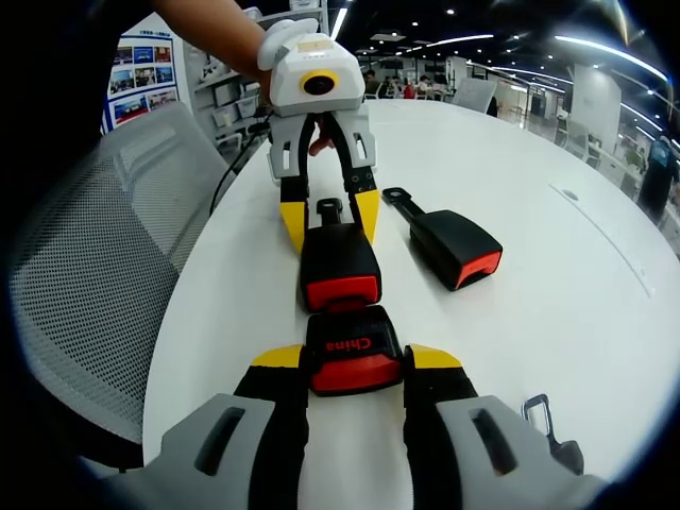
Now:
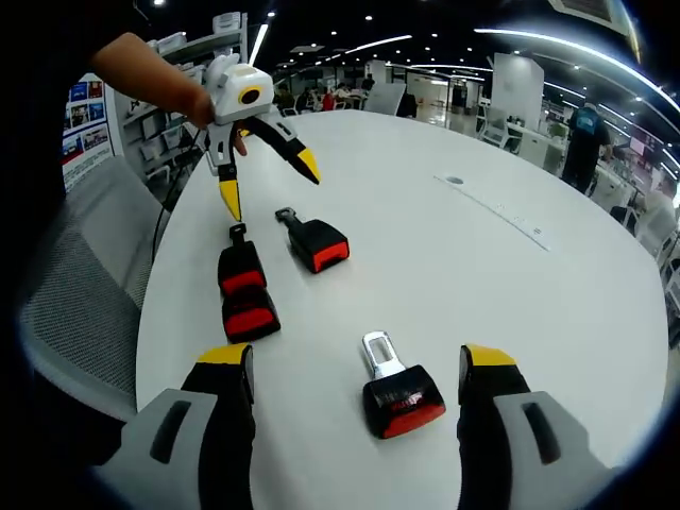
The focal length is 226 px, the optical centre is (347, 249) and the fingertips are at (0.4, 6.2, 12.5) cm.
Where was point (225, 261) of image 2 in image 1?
[314, 251]
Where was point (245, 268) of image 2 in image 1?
[352, 268]
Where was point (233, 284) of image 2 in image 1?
[329, 291]
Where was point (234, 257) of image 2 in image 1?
[328, 247]
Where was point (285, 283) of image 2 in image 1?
[407, 298]
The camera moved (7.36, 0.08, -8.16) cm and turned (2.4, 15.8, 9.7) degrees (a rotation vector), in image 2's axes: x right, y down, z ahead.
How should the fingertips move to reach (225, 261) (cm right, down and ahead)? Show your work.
Match in image 1: (314, 251)
Lens distortion: too large to triangulate
Estimated depth ~ 22.4 cm
Right of the camera ~ -13.5 cm
Down from the camera ~ 1.4 cm
From the fingertips = (right, down, depth) - fingertips = (-13.5, 1.4, 22.4) - (0.4, 6.2, 12.5) = (-13.9, -4.8, 9.9) cm
Is that point where the fingertips would close? no
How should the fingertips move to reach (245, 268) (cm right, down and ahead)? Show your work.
Match in image 1: (352, 268)
Lens distortion: too large to triangulate
Estimated depth ~ 21.6 cm
Right of the camera ~ -10.5 cm
Down from the camera ~ 1.9 cm
From the fingertips = (right, down, depth) - fingertips = (-10.5, 1.9, 21.6) - (0.4, 6.2, 12.5) = (-10.9, -4.3, 9.1) cm
Is that point where the fingertips would close? no
